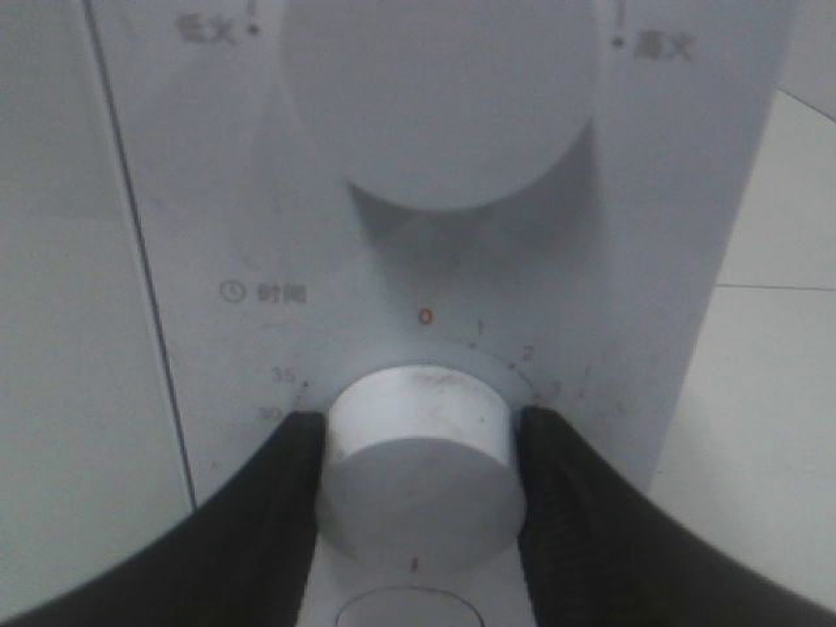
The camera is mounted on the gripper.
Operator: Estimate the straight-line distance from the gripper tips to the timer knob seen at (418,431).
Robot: 0.8 inches
